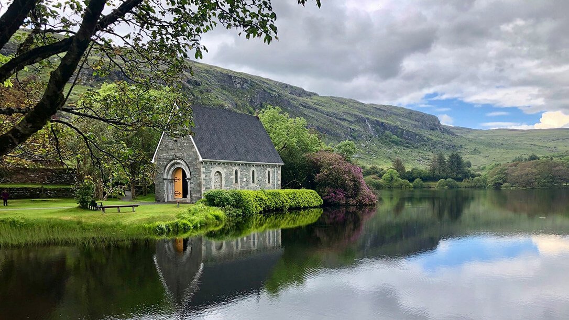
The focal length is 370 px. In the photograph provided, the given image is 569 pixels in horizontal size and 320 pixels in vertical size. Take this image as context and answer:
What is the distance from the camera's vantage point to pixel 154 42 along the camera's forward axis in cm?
694

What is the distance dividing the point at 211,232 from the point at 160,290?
35.0 ft

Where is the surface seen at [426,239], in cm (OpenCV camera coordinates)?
(771, 433, 2038)

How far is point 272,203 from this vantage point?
33.9 metres

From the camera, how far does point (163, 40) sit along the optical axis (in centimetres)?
677

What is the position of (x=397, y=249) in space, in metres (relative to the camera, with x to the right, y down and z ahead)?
(5.28, 4.19, 17.53)

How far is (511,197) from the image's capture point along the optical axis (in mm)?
55625

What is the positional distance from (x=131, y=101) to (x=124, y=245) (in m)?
11.1

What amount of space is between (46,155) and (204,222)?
602 inches

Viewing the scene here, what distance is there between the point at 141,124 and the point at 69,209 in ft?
60.3

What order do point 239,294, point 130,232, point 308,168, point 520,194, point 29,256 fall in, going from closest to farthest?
point 239,294 < point 29,256 < point 130,232 < point 308,168 < point 520,194

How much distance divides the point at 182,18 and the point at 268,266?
9940mm

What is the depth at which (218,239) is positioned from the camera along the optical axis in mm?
19188

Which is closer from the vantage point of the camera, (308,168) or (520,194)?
(308,168)

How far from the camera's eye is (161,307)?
957 cm

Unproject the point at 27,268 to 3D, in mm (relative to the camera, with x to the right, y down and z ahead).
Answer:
(-8987, 3811, 13102)

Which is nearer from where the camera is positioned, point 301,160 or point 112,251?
point 112,251

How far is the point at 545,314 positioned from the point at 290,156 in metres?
34.9

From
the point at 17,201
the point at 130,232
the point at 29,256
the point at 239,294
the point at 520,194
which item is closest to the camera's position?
the point at 239,294

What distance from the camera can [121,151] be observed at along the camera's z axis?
22.6 ft

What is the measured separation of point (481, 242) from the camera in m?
19.6

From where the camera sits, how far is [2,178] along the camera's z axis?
32.5 m

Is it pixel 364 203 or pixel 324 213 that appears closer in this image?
pixel 324 213
